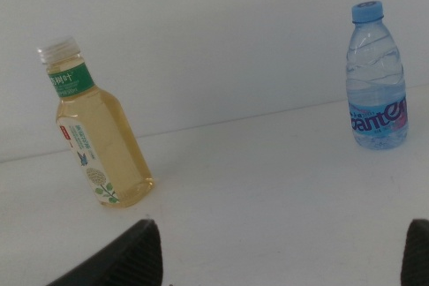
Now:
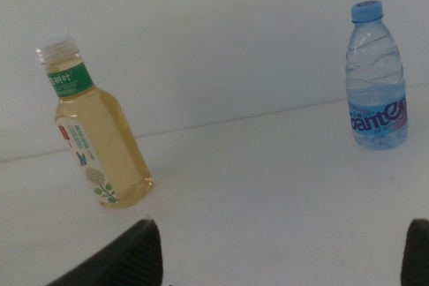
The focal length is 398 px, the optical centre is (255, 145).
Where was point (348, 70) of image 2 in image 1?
[348, 70]
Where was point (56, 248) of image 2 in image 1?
[57, 248]
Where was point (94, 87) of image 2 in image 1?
[94, 87]
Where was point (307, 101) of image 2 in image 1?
[308, 101]
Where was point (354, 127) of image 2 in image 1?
[354, 127]
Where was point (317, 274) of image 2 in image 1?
[317, 274]
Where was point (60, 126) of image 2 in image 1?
[61, 126]
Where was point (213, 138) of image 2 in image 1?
[213, 138]
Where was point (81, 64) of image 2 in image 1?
[82, 65]
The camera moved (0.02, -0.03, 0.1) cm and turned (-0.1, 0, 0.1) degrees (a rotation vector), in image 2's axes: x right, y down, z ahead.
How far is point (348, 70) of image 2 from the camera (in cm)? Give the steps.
Same point in image 1: (348, 70)
Lens distortion: small
Without the rotation = (348, 70) rotated by (0.1, 0, -0.1) degrees = (348, 69)
Disparity in y = 69 - 70 = -1 px, too small to triangulate
Depth ~ 45.1 cm
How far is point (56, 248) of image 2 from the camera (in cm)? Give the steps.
Same point in image 1: (57, 248)
Lens distortion: small
Without the rotation = (57, 248) rotated by (0.1, 0, -0.1) degrees = (57, 248)
Disparity in x = 57 - 56 = 1 px, too small to triangulate
Depth ~ 44.6 cm
